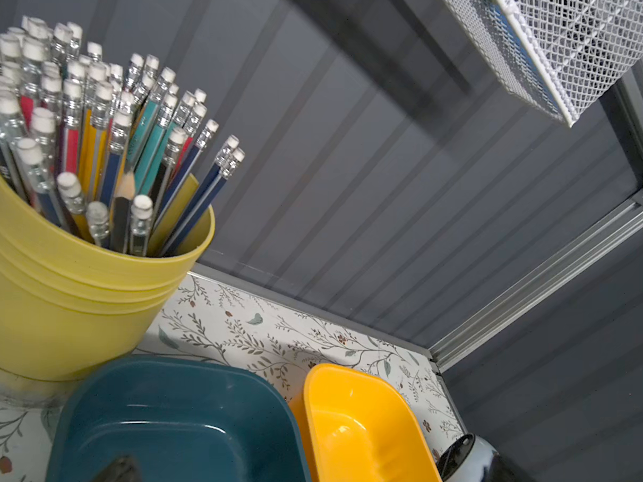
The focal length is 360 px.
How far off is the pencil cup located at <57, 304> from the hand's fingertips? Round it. roughly 15 centimeters
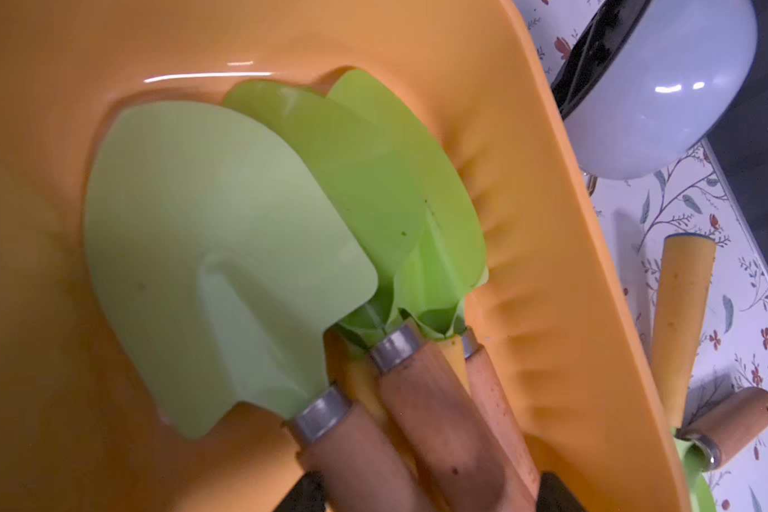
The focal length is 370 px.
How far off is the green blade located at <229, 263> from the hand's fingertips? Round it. roughly 8 centimeters
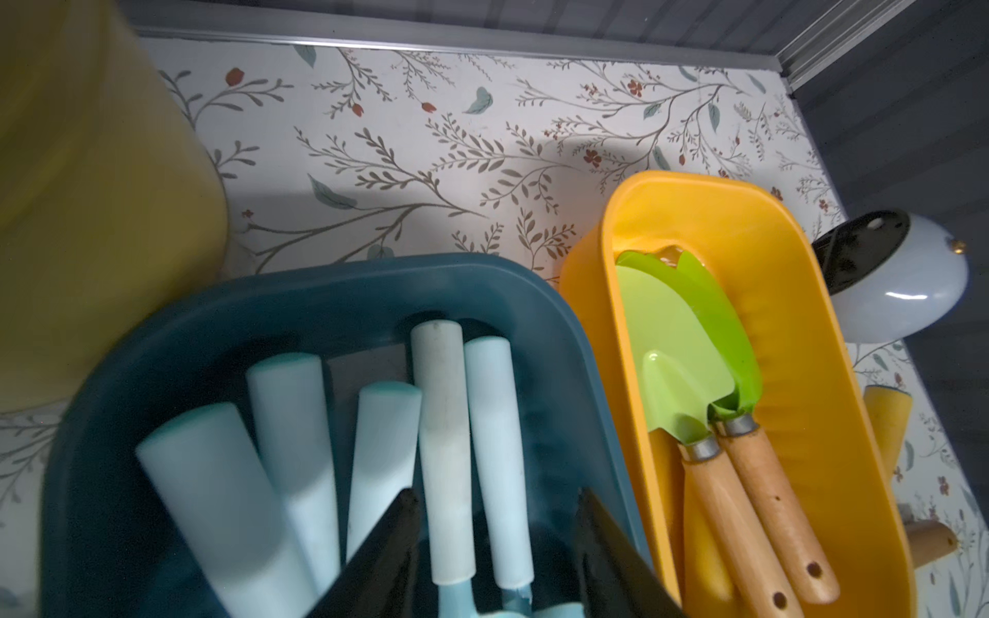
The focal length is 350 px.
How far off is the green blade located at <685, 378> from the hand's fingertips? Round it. roughly 14 centimeters
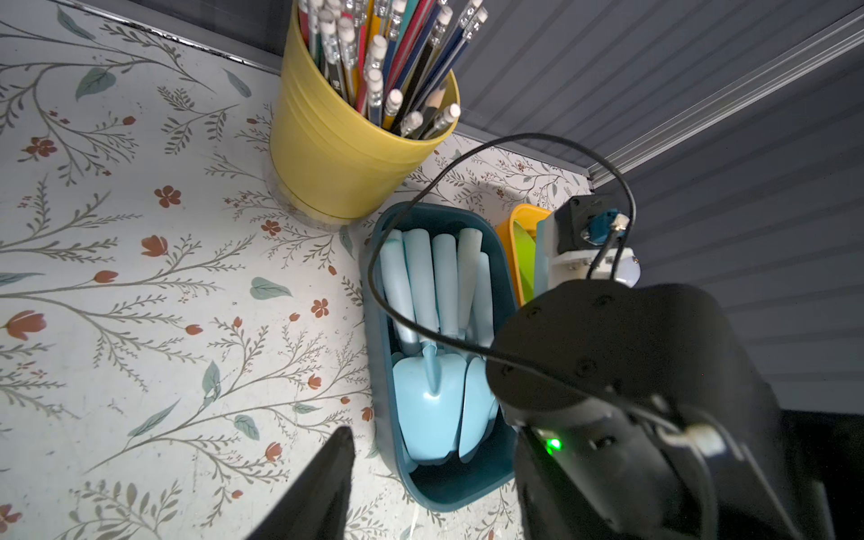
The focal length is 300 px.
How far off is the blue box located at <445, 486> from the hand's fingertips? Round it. roughly 20 centimeters
